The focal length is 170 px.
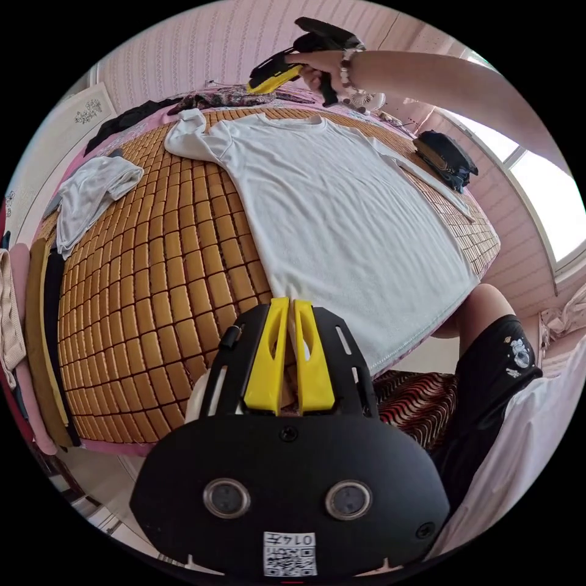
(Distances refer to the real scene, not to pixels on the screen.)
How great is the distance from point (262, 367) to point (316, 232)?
0.195 metres

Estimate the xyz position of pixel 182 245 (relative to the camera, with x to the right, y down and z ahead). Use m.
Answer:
(-0.141, -0.064, 0.181)

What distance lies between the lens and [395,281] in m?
0.223

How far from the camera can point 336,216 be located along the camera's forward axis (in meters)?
0.239

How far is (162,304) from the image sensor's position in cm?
15.7

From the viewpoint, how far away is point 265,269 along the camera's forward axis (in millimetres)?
187

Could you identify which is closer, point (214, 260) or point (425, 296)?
point (214, 260)

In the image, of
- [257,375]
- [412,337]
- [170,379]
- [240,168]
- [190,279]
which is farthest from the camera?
[240,168]

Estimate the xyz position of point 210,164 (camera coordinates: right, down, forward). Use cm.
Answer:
(-15.6, -24.3, 23.5)

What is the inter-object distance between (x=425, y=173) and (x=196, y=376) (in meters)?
0.829

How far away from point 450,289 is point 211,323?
0.398 m

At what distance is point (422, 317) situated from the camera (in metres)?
0.215

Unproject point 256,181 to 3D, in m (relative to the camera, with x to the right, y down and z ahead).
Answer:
(-0.063, -0.183, 0.232)

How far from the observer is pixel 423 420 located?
19.8 centimetres

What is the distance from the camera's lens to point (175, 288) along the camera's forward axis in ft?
0.542

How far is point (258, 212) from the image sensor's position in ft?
0.699

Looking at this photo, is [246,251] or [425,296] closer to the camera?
[246,251]

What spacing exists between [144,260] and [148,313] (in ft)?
0.233

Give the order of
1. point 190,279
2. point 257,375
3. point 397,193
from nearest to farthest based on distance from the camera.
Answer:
1. point 257,375
2. point 190,279
3. point 397,193

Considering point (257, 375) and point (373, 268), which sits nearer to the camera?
point (257, 375)

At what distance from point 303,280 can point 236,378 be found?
14.4cm

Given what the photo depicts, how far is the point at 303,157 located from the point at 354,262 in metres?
0.257

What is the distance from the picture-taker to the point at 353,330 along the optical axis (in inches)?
7.40
